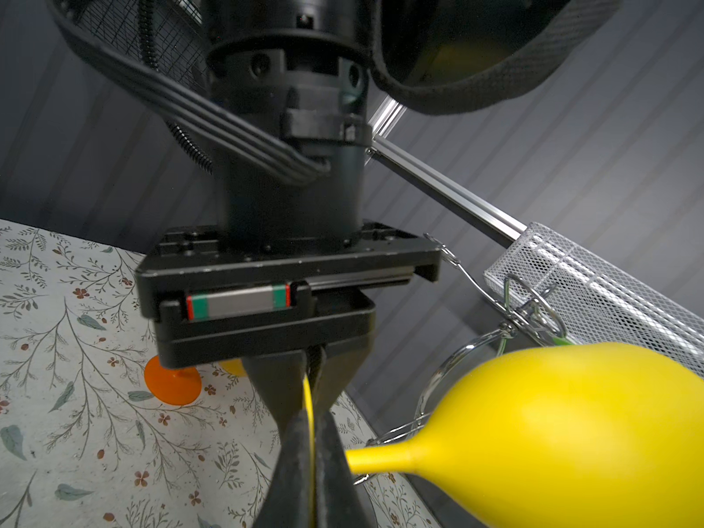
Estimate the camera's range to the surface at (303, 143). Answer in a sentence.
Relative to the camera, the surface at (303, 143) sits at a depth of 8.3 centimetres.
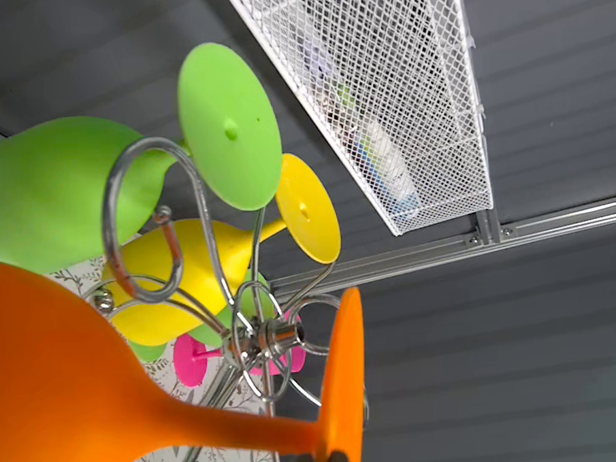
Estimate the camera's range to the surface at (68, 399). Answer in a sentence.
Relative to the camera, the surface at (68, 399) sits at a depth of 12.0 centimetres.
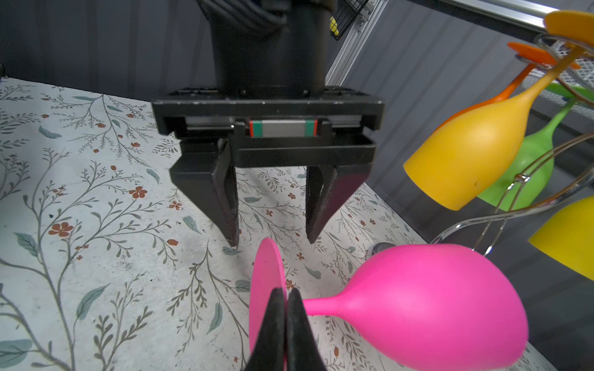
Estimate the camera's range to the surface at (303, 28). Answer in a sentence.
Relative to the camera, the surface at (303, 28) sits at a depth of 8.0 centimetres.
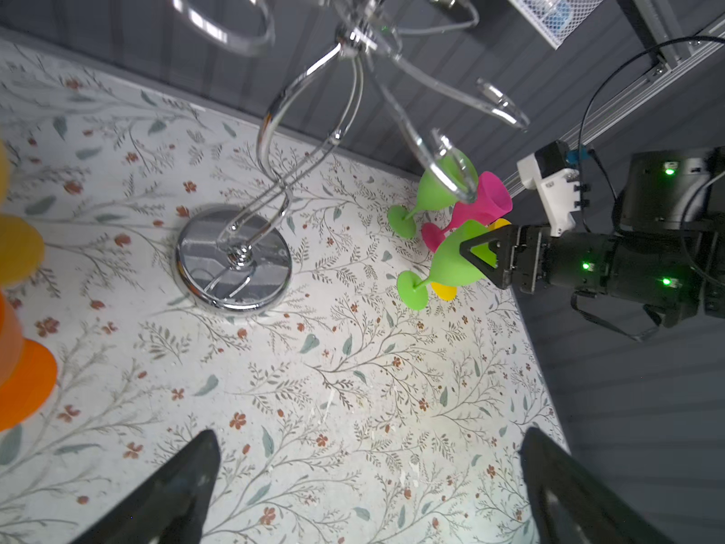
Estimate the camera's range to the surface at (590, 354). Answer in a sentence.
Relative to the camera, the surface at (590, 354) sits at a depth of 67.6 centimetres.
